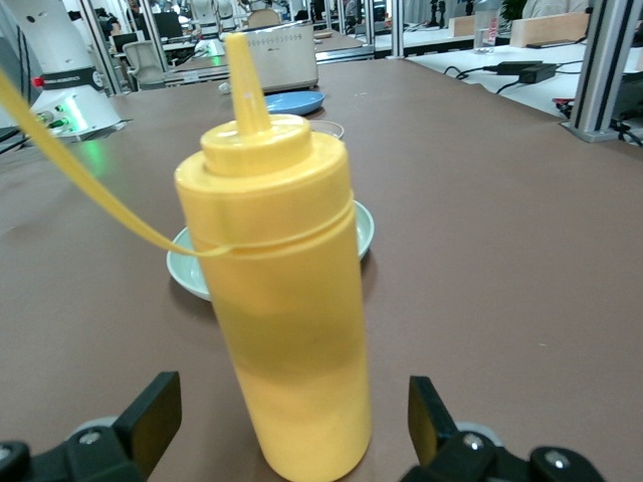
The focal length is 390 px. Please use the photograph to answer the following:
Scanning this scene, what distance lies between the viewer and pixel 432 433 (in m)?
0.115

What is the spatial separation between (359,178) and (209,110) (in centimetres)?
69.1

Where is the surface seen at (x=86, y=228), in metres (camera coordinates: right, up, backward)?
(-0.308, 0.019, -0.501)

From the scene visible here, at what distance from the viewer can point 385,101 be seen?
3.029ft

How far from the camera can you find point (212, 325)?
12.31 inches

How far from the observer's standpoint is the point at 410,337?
0.278 meters

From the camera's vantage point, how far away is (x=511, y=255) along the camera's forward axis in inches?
13.78

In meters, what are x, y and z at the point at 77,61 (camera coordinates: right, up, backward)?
(-0.589, 0.434, -0.921)

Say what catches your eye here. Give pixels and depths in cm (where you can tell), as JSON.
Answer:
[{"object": "blue plate", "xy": [294, 102], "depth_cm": 93.0}, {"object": "mint green plate", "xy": [193, 263]}, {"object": "yellow squeeze bottle", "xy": [285, 302], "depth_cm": 11.9}]

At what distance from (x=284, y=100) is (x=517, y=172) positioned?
63.4 cm

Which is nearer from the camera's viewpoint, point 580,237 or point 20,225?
point 580,237

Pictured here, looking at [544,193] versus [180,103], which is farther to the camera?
[180,103]

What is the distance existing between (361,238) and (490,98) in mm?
647

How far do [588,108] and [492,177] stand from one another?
8.51 inches

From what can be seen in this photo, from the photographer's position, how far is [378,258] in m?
0.369

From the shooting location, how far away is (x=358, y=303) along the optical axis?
146mm

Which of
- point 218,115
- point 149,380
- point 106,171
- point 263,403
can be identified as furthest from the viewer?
point 218,115

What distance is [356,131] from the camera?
2.444 ft
